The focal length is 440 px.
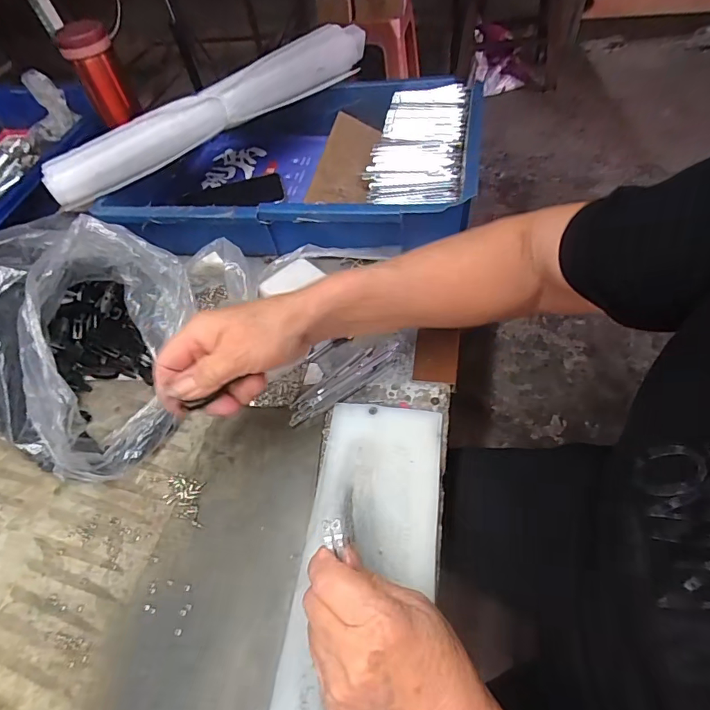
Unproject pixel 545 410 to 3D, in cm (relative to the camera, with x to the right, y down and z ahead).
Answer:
(44.2, 12.8, 103.4)

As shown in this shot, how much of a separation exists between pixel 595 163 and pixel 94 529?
164.4 centimetres

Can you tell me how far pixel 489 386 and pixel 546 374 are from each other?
141mm

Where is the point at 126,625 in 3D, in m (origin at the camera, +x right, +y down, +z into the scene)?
(-0.161, 0.190, 0.313)

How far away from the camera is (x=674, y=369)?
0.236 meters

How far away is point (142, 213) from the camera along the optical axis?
18.95 inches

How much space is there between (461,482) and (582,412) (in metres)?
0.695

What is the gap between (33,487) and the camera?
38.7cm

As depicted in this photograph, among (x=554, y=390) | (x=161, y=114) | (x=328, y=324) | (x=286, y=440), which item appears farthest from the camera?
(x=554, y=390)

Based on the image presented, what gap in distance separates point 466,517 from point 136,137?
21.08 inches

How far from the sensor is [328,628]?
0.229 meters

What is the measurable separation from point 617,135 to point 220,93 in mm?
1451

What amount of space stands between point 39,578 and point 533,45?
2061mm

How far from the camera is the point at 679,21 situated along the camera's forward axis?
1671 millimetres

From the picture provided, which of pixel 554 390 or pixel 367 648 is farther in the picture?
pixel 554 390

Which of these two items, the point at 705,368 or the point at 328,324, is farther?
the point at 328,324

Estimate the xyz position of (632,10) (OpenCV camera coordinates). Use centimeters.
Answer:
(108.2, -134.4, 173.3)

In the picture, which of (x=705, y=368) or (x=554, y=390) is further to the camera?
(x=554, y=390)

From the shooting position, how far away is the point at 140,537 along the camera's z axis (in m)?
0.351

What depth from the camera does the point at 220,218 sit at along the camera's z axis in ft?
1.526

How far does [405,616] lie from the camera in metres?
0.226

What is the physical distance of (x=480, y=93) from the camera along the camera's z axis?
1.695 meters

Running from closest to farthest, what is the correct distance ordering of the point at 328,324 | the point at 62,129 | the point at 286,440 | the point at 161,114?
1. the point at 328,324
2. the point at 286,440
3. the point at 161,114
4. the point at 62,129
